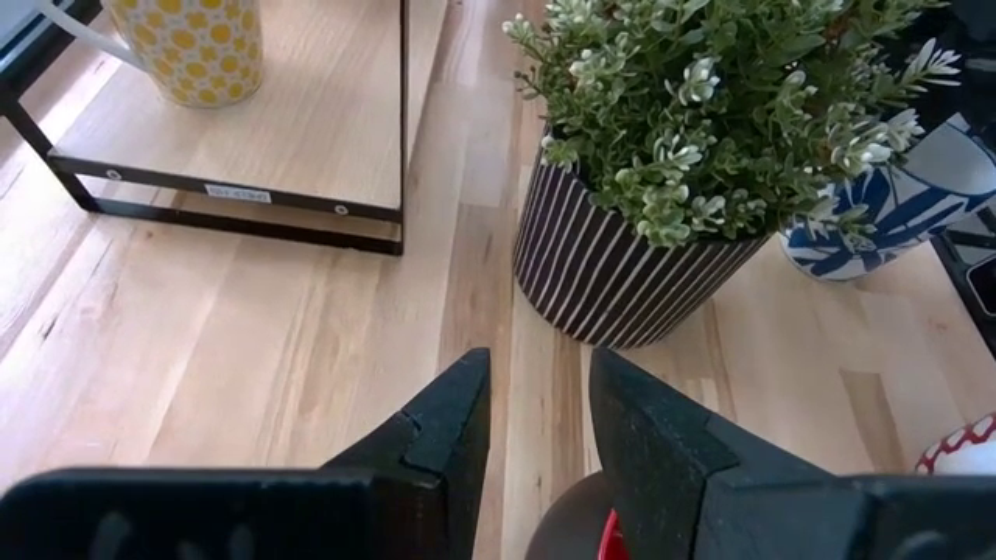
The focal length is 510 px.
Relative to where the hand is now, is the yellow-dotted mug at (185, 45) left or right? Left
from the fingertips, is the potted plant at (683, 156) under 5 centimetres away
(Y/N) N
How far away from the viewer does the yellow-dotted mug at (185, 45) sit (centimetres)? 28.2 centimetres
